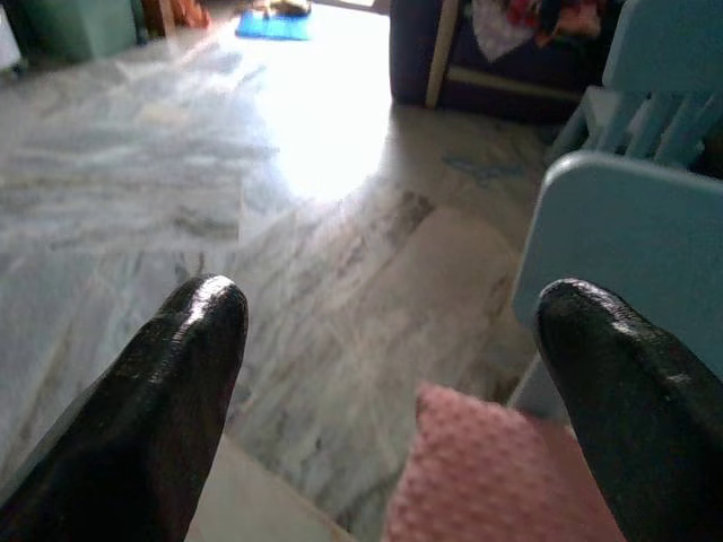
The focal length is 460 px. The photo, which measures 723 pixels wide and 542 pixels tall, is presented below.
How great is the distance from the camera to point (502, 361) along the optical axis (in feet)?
3.33

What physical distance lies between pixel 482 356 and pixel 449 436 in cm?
54.7

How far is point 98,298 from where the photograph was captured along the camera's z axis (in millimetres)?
1027

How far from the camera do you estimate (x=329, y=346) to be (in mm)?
1001

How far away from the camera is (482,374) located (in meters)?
0.99

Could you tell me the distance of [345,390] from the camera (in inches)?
36.75

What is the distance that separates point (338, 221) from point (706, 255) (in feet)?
3.20

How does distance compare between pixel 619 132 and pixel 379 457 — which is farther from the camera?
pixel 619 132

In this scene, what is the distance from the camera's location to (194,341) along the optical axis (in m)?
0.07

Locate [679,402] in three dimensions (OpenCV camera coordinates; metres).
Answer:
(0.044, 0.018, 0.063)

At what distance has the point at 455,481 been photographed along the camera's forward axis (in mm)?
465

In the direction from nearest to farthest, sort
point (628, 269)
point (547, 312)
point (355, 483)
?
point (547, 312) → point (628, 269) → point (355, 483)

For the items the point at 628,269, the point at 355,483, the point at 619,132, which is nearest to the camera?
the point at 628,269

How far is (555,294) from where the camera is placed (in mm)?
99

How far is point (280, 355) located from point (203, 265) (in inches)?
12.77

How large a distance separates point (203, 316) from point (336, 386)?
886 mm

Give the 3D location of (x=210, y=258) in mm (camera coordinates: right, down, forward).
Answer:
(-384, -32, 1142)

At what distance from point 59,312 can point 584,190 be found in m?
1.06

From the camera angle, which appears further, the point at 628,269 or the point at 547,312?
the point at 628,269

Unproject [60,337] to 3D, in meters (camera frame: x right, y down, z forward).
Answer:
(-0.636, 0.138, 0.952)

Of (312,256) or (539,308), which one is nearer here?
(539,308)

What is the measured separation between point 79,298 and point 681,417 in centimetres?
117.9

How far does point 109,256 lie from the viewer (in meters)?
1.11
